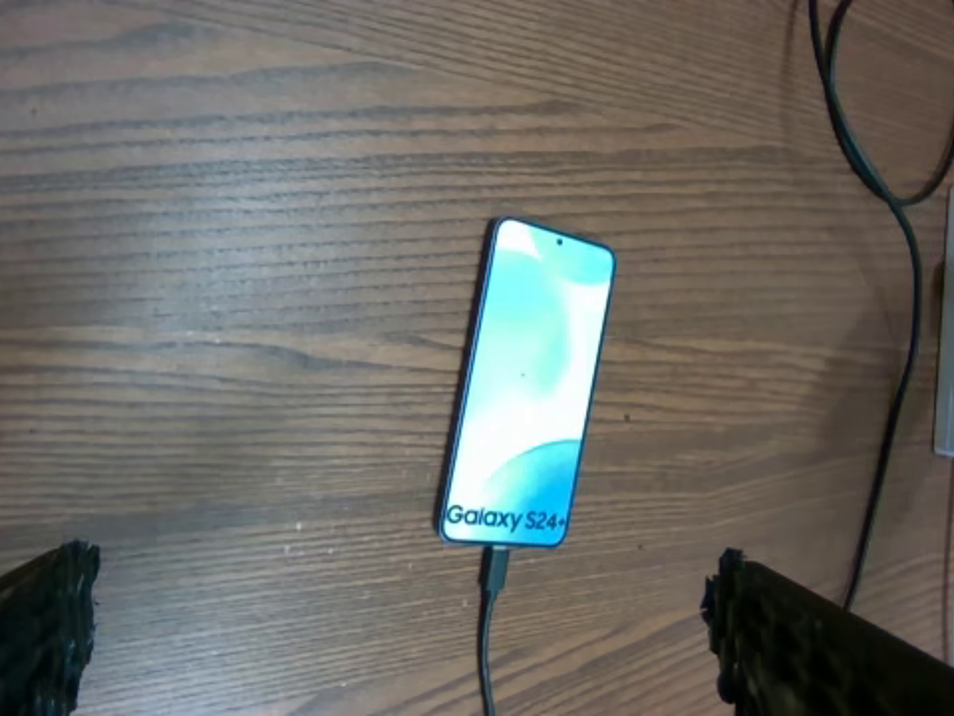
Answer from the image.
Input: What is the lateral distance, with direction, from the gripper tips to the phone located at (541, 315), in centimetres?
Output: Right: 6.3 cm.
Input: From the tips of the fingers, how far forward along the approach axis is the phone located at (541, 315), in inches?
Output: 8.8 in.
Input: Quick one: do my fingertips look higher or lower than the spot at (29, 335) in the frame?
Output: Lower.
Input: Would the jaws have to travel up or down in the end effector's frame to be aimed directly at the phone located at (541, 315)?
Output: Down.
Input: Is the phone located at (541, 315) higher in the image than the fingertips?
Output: Yes.
